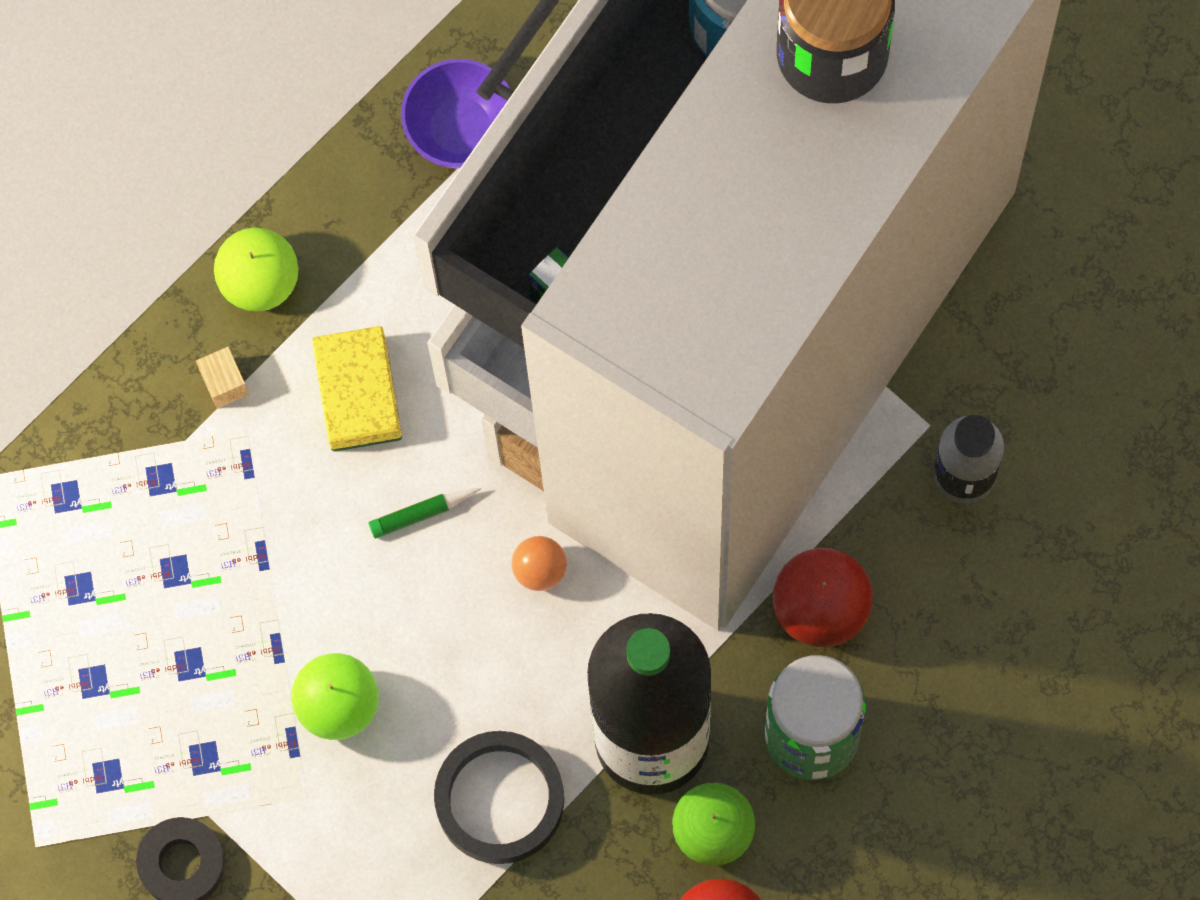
the jar at (814, 717) distance from lens (metres):
2.91
the ball at (539, 563) distance from the jar at (814, 717) (metres):
0.26
the marker at (417, 512) to pixel (587, 76) dist (metres):
0.49
distance from camera to the ball at (539, 563) (metres):
3.04
Euclidean pixel (306, 531)–pixel (331, 382) (metres):
0.12
Euclidean pixel (57, 639)–pixel (93, 846) (metres):
0.16
